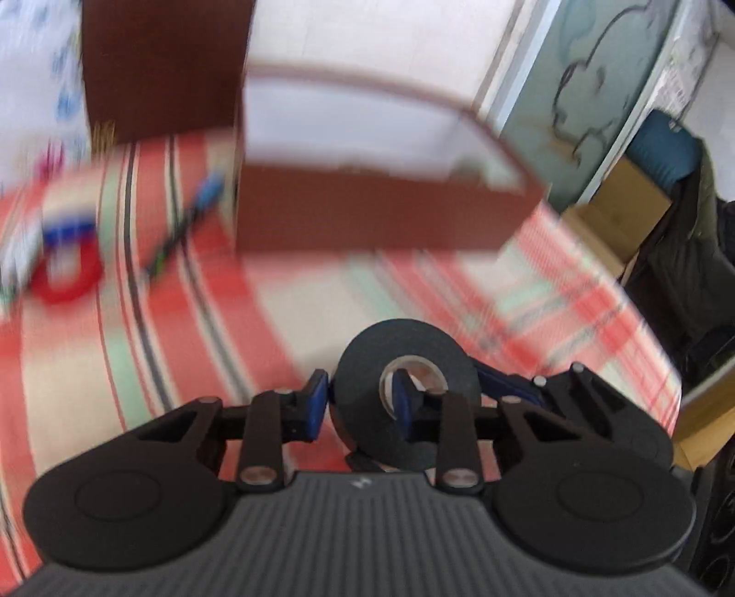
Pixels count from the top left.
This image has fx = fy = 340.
With the red tape roll at <67, 276> as zero, what's the depth of the marker at <180, 232>?
Answer:
7 centimeters.
With the spot at <206, 36> as zero, what's the depth of the spot at <389, 17>?
Answer:
11 centimeters.
With the blue tape roll at <69, 228> as zero, what's the depth of the spot at <560, 43>?
Answer:
32 centimeters.
With the spot at <154, 251> as zero, what's the depth of the spot at <166, 181>?
Answer:
5 centimeters.
